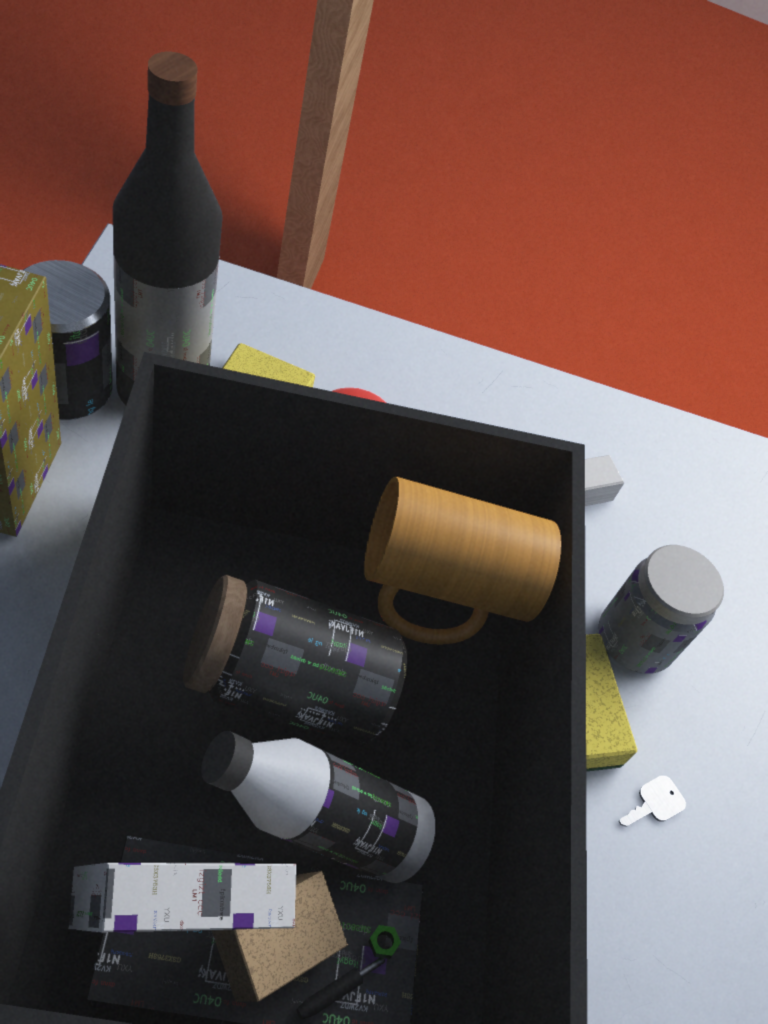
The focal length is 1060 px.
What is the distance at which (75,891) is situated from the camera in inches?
20.96

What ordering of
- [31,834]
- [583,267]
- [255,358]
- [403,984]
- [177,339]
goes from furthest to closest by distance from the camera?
1. [583,267]
2. [255,358]
3. [177,339]
4. [403,984]
5. [31,834]

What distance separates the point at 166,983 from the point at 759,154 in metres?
2.927

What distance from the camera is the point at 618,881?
73.2 cm

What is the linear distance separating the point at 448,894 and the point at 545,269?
6.659 ft

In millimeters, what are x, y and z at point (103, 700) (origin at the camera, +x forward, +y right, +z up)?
(732, -193, -130)

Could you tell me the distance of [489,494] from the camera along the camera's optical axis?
0.765 m

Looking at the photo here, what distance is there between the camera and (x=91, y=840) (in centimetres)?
67.8

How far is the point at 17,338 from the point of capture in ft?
2.219

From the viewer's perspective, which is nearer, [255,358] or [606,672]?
[606,672]

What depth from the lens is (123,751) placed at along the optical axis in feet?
2.343

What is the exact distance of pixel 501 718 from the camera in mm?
766

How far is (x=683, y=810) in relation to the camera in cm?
77.1

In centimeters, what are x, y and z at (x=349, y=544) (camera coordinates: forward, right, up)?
(83.7, -2.7, -2.6)

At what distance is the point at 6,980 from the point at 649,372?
2053 mm

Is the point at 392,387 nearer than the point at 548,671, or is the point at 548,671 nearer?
the point at 548,671

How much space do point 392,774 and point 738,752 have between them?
0.271 m
